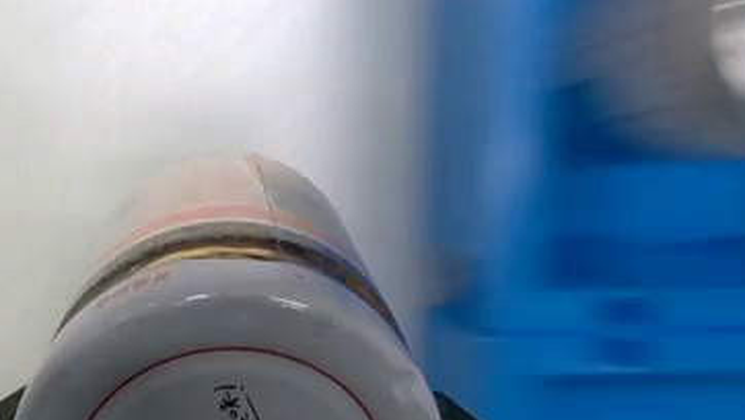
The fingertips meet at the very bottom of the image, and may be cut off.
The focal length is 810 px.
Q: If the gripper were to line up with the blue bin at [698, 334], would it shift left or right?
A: Right
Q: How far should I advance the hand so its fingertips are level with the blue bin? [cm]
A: 4.6 centimetres
